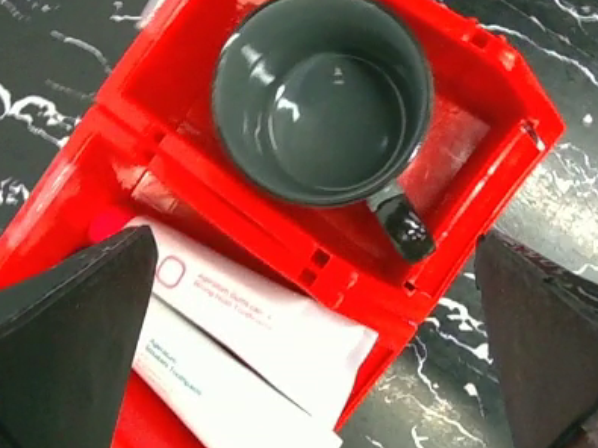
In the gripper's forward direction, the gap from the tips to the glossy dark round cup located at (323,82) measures 0.14 m.
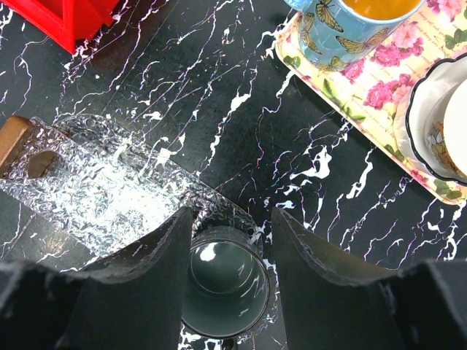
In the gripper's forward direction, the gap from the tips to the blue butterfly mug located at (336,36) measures 0.19 m.
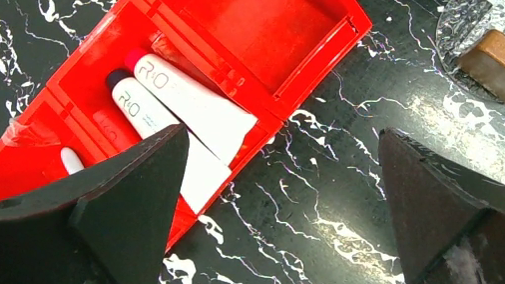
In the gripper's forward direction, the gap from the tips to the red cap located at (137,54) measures 0.20 m.
